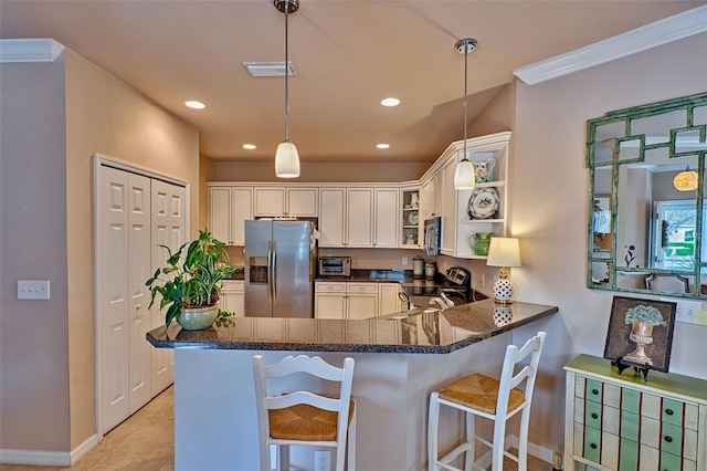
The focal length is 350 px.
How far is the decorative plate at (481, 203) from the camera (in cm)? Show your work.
Opposite edges: (467, 203), (500, 203)
True size ~ 24.8 cm
Apparent size = 500 - 467 = 33 px
Depth = focal length * true size / apparent size = 350 * 24.8 / 33 = 263.0 cm
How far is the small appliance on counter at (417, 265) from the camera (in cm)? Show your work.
Opposite edges: (418, 255), (418, 278)
True size ~ 32.5 cm
Apparent size = 278 - 255 = 23 px
Depth = focal length * true size / apparent size = 350 * 32.5 / 23 = 494.6 cm
